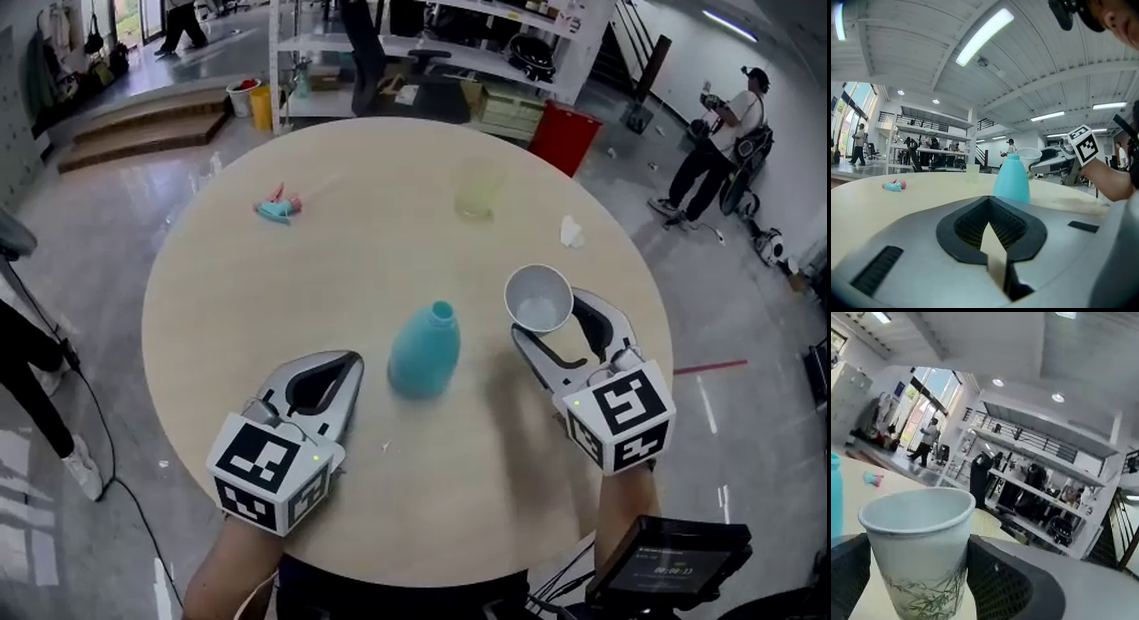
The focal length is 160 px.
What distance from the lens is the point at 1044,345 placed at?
2158mm

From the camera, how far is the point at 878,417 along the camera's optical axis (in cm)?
373.0

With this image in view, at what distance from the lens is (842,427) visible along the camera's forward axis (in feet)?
9.454

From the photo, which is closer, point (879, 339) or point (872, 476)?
point (872, 476)

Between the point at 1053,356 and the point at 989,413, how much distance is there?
134.4 cm

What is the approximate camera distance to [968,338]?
2443 millimetres

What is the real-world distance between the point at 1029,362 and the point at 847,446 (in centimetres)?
452.7

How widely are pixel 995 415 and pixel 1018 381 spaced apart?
0.806m

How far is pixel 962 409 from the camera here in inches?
258.92

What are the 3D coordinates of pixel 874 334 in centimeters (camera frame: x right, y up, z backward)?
(-233.0, 330.2, -260.6)

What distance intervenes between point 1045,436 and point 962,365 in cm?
206.9

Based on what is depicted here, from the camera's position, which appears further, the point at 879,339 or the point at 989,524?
the point at 879,339

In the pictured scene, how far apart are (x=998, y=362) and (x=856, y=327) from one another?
3.366 meters

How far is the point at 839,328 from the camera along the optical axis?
1.971m

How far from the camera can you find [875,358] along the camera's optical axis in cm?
314.4

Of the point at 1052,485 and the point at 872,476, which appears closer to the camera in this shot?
the point at 872,476

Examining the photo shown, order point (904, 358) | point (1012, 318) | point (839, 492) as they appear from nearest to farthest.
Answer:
point (839, 492) → point (1012, 318) → point (904, 358)

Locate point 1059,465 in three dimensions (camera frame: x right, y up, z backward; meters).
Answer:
(0.955, 0.002, -2.183)

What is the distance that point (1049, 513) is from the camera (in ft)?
9.009

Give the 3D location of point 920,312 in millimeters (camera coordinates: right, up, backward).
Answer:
(-784, 2550, -1926)

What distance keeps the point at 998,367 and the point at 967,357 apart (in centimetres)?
68.8

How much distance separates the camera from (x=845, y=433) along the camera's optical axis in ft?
9.973

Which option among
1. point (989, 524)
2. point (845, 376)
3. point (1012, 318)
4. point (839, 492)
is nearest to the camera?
point (839, 492)
